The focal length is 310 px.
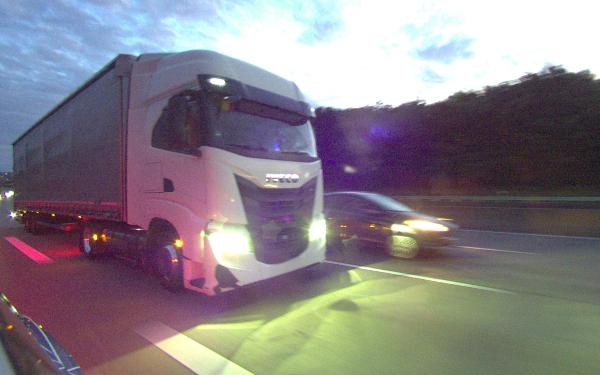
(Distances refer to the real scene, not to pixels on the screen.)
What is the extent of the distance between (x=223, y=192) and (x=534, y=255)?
6.85 m

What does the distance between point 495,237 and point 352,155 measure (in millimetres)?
34411

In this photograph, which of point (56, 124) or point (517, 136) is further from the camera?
point (517, 136)

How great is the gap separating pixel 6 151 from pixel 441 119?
39.4 meters

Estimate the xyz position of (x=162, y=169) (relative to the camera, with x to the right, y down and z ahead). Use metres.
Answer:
(-2.34, -0.30, 5.49)

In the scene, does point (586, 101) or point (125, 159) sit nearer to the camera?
point (125, 159)

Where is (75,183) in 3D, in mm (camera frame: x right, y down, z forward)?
(-5384, -68, 7639)

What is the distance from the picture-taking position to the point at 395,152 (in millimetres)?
39674

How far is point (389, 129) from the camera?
40631 mm

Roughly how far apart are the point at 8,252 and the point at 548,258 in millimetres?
13105

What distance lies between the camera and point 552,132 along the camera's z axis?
30606 millimetres

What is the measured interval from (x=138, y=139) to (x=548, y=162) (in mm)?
37396

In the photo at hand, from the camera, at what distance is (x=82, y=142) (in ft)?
24.2

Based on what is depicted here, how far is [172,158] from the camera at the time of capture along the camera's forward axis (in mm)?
5633

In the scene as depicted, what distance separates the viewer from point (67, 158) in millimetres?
8124

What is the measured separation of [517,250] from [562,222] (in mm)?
4282

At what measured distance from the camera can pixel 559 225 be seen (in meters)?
10.0

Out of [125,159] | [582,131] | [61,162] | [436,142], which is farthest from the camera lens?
[436,142]

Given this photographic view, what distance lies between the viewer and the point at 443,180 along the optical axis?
36.6 metres

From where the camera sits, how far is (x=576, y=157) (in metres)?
29.2

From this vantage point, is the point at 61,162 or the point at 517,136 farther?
the point at 517,136

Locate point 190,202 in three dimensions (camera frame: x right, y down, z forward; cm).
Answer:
(-197, 30, 586)

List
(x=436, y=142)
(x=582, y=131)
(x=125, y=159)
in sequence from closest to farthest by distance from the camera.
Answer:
(x=125, y=159) → (x=582, y=131) → (x=436, y=142)
